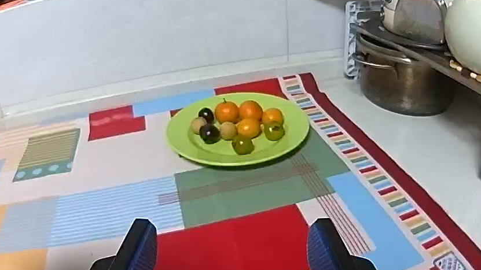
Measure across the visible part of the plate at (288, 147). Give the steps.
Physical size ~ 22.3 cm
Opposite edges: (165, 135), (310, 125)
Apparent size = sqrt((310 - 165)**2 + (135 - 125)**2) = 145 px
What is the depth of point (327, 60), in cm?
71.6
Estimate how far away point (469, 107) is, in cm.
59.3
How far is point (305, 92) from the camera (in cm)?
67.4
